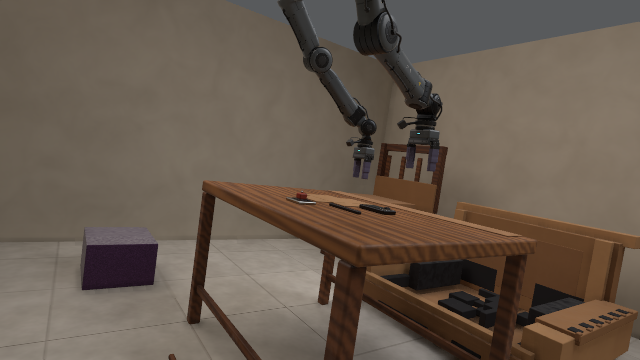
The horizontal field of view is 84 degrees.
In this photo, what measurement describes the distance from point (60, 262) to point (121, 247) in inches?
27.09

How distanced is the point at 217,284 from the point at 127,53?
2134 mm

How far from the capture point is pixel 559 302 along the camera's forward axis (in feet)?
7.267

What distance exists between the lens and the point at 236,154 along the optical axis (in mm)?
3744

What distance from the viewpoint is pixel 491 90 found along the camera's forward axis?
12.197 feet

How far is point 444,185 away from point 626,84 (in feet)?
5.941

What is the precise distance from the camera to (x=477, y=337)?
6.043ft

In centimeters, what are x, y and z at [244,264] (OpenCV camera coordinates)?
(-64.9, 72.7, 305.4)

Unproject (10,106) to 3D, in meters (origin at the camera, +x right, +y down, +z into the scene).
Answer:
(-2.341, -0.556, 2.685)

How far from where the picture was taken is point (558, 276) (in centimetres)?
249.8

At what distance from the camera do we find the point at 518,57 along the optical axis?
3518 mm

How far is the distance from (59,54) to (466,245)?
326.6 centimetres

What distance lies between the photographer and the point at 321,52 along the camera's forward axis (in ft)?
4.387

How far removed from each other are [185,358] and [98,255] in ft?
3.222

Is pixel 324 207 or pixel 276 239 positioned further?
pixel 276 239

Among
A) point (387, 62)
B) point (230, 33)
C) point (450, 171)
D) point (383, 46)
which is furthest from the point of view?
point (450, 171)

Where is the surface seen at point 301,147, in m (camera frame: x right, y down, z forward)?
(-0.218, -0.383, 4.187)

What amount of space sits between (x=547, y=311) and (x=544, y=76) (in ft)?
7.507

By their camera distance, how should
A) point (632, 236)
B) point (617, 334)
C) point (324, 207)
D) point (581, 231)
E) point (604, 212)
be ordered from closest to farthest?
point (324, 207)
point (617, 334)
point (632, 236)
point (581, 231)
point (604, 212)

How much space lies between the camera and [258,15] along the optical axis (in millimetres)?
3693

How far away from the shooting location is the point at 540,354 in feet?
5.388

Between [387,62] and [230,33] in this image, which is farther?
[230,33]

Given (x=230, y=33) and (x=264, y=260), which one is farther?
(x=230, y=33)
